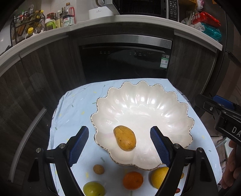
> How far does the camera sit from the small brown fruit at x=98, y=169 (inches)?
6.7
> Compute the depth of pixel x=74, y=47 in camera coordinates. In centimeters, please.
51.5
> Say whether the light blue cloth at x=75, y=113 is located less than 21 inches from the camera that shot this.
yep
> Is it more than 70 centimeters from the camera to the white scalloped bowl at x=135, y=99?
nope
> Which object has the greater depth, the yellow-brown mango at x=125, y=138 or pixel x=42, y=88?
pixel x=42, y=88
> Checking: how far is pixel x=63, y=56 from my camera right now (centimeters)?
46.2
